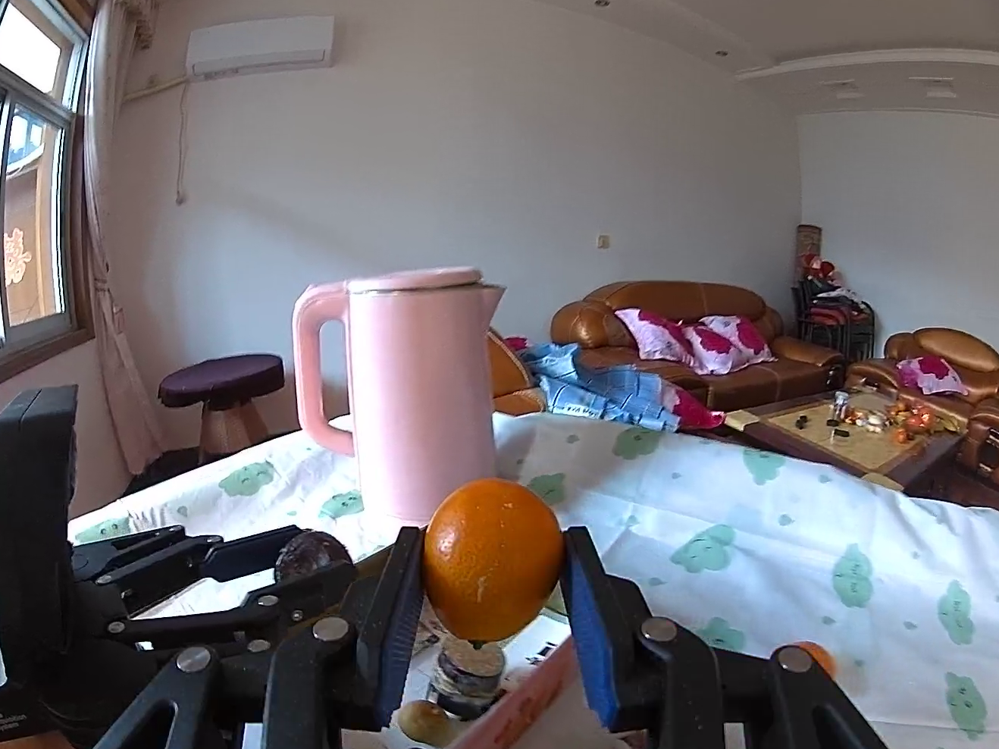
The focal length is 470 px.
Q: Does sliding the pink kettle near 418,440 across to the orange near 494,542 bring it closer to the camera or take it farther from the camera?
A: closer
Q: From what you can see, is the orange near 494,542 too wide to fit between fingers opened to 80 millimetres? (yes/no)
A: no
